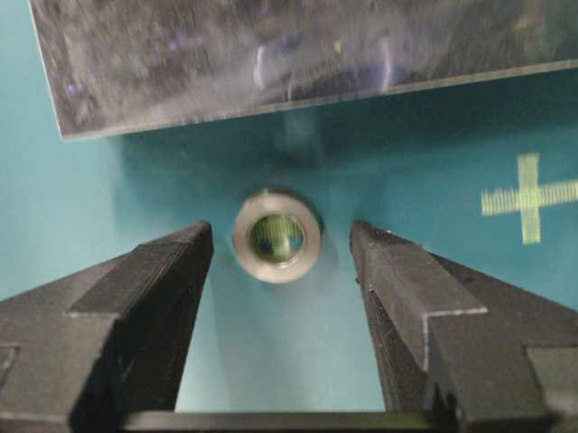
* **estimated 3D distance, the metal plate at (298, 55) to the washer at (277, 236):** 6 centimeters.
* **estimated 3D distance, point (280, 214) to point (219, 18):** 5 centimeters.
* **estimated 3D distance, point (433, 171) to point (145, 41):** 9 centimeters.
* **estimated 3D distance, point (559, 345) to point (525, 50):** 8 centimeters.
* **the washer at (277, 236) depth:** 17 centimeters.
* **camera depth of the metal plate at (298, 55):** 14 centimeters.
